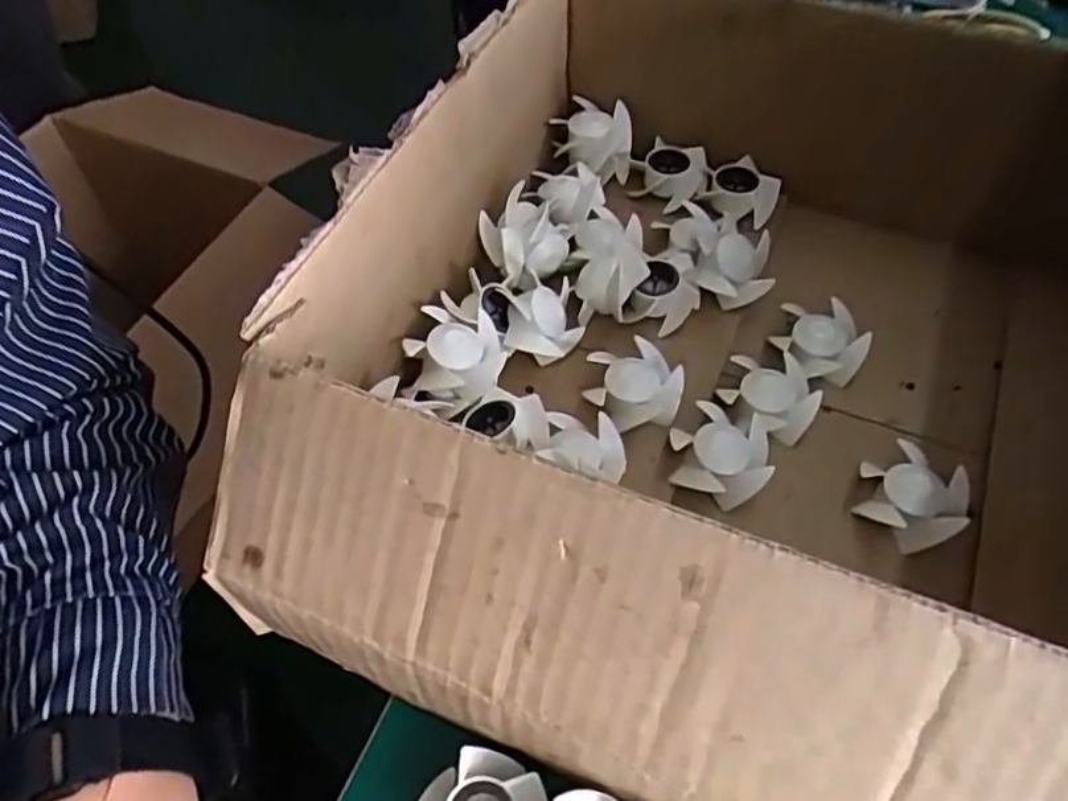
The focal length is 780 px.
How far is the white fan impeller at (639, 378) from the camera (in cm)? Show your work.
Opposite edges: (583, 392), (683, 391)
Physical size ≈ 4.5 cm
Size in pixels = √((683 − 583)² + (392 − 391)²) = 100 px
Distance = focal length × physical size / size in pixels = 780 × 4.5 / 100 = 35.1 cm
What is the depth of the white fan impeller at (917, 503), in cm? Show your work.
Opposite edges: (851, 509), (968, 509)
Physical size ≈ 4.9 cm
Size in pixels = 968 − 851 = 117 px
Distance = focal length × physical size / size in pixels = 780 × 4.9 / 117 = 32.7 cm
